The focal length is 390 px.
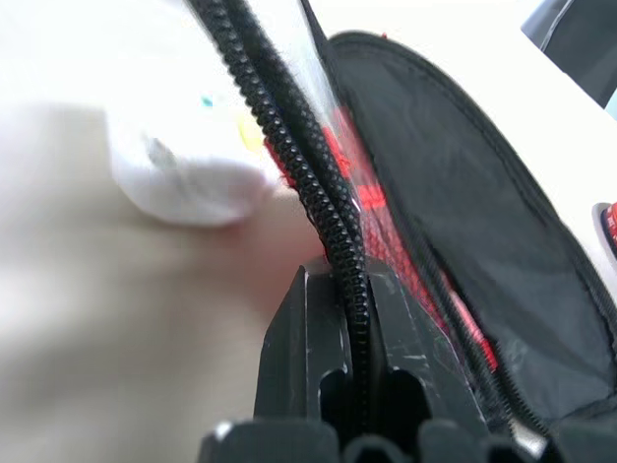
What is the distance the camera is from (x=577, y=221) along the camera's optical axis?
323mm

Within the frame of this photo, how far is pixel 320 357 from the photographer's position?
6.1 centimetres

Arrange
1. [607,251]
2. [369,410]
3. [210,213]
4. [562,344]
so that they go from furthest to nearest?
1. [607,251]
2. [562,344]
3. [210,213]
4. [369,410]

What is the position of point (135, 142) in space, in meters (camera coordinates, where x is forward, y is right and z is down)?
(0.137, -0.061, -0.032)

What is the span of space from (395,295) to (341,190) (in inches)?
0.85

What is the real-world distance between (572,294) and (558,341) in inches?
1.75

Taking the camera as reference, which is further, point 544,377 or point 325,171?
point 544,377

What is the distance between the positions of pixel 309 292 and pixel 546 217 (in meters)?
0.244

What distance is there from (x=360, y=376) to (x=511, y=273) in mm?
190

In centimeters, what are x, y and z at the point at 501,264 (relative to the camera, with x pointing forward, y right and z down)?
(22.0, 11.0, 1.9)

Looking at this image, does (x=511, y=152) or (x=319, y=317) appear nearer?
(x=319, y=317)

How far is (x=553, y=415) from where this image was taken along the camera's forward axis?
0.179 meters

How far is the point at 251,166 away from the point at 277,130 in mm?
89

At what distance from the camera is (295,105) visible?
63 millimetres

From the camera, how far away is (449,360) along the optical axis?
62mm

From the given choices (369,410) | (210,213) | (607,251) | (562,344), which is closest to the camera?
(369,410)

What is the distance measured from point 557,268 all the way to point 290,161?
0.246 m

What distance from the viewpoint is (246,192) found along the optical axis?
0.508 ft

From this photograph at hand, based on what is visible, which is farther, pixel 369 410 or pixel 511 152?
pixel 511 152

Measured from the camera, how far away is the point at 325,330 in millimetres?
65

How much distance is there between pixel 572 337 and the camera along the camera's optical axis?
0.715 feet

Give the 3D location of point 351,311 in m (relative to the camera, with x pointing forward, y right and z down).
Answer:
(0.066, 0.007, 0.014)

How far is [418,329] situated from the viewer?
6.4 cm
